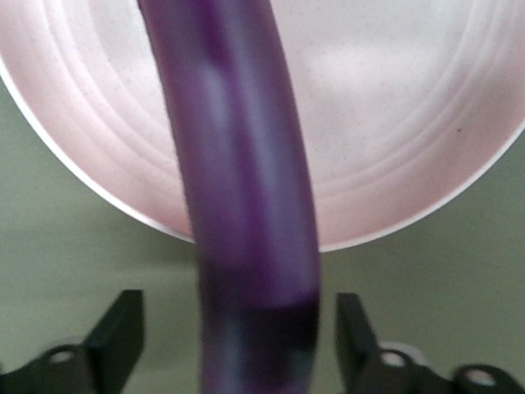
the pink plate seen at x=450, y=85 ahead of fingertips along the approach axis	2.0 centimeters
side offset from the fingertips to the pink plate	8.2 centimeters right
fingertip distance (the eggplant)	7.5 centimeters
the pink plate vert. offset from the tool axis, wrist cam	9.0 centimeters up
